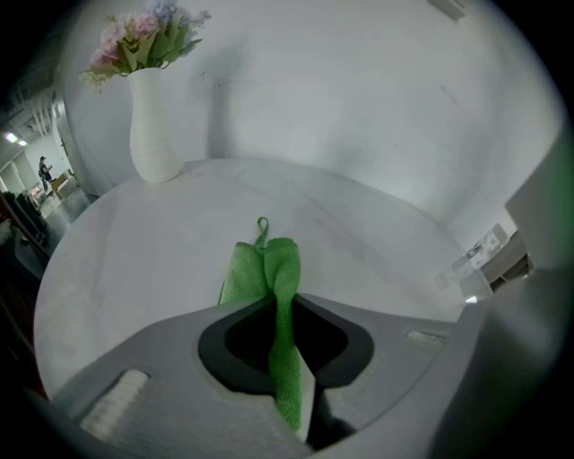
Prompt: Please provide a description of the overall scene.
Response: A gripper holds a green cloth above a round white table, on which a white vase of pink and blue flowers stands near a pale wall. At the far left, the view opens onto a larger indoor space where a person is visible in the distance.

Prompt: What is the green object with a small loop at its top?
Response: It is a piece of cloth, such as a small towel.

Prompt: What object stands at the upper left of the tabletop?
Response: It is a vase holding a bouquet of flowers.

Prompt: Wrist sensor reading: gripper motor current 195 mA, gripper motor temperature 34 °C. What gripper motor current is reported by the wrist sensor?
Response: 195 mA

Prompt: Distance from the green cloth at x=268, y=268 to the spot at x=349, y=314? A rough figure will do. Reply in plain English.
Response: Going straight from the spot at x=349, y=314 to the green cloth at x=268, y=268 covers 66 millimeters.

